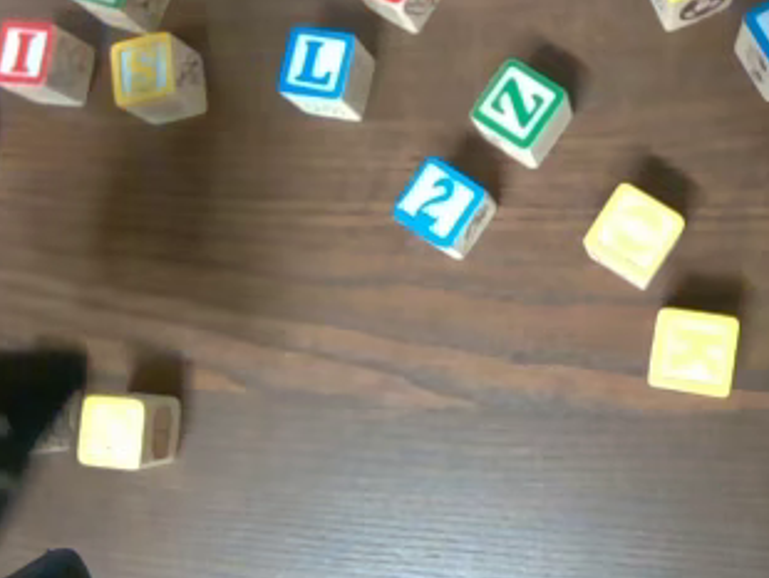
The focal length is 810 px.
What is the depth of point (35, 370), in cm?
28.2
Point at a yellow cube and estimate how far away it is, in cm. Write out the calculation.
Pixel: (636, 234)
Opposite edges: (612, 268), (654, 201)
Apparent size = sqrt((654 - 612)^2 + (268 - 201)^2) = 79 px
True size: about 3.1 cm
Distance = focal length * true size / apparent size = 810 * 3.1 / 79 = 31.8 cm
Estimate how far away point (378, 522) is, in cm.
35.3
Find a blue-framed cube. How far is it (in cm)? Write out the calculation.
Pixel: (442, 204)
Opposite edges: (424, 240), (467, 176)
Apparent size = sqrt((467 - 424)^2 + (240 - 176)^2) = 77 px
True size: about 3.1 cm
Distance = focal length * true size / apparent size = 810 * 3.1 / 77 = 32.6 cm
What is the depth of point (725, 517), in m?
0.33
